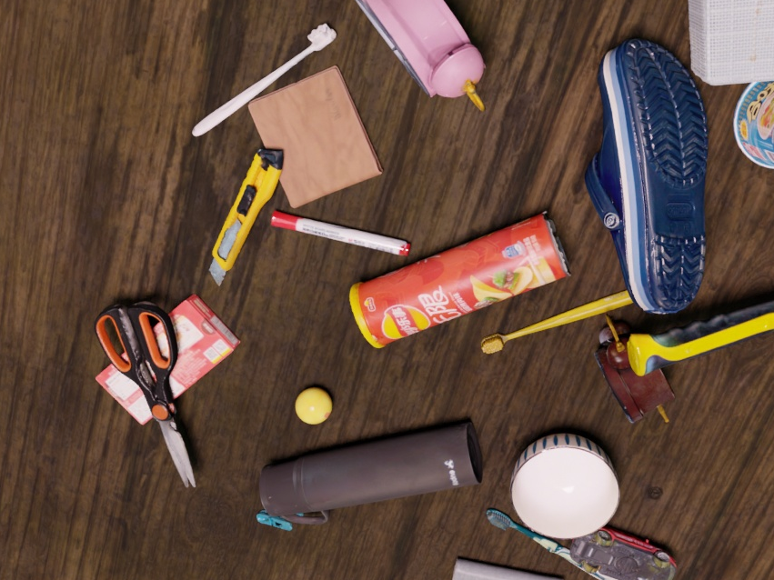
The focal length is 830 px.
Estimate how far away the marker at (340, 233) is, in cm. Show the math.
Edges: (271, 218), (410, 250)
Physical size parallel to the image plane ≈ 14.7 cm
Size in pixels = √((410 - 271)² + (250 - 218)²) = 143 px
Distance from the camera = focal length · physical size / size in pixels = 830 · 14.7 / 143 = 85.3 cm
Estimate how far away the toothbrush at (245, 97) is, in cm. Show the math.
Edges: (191, 130), (332, 29)
Physical size parallel to the image plane ≈ 17.0 cm
Size in pixels = √((332 - 191)² + (130 - 29)²) = 173 px
Distance from the camera = focal length · physical size / size in pixels = 830 · 17.0 / 173 = 81.6 cm
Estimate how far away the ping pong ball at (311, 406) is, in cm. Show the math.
Edges: (313, 386), (313, 425)
Physical size parallel to the image plane ≈ 4.3 cm
Size in pixels = 425 - 386 = 39 px
Distance from the camera = focal length · physical size / size in pixels = 830 · 4.3 / 39 = 91.5 cm
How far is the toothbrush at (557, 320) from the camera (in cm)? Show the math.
Edges: (481, 348), (629, 295)
Physical size parallel to the image plane ≈ 16.5 cm
Size in pixels = √((629 - 481)² + (348 - 295)²) = 157 px
Distance from the camera = focal length · physical size / size in pixels = 830 · 16.5 / 157 = 87.2 cm
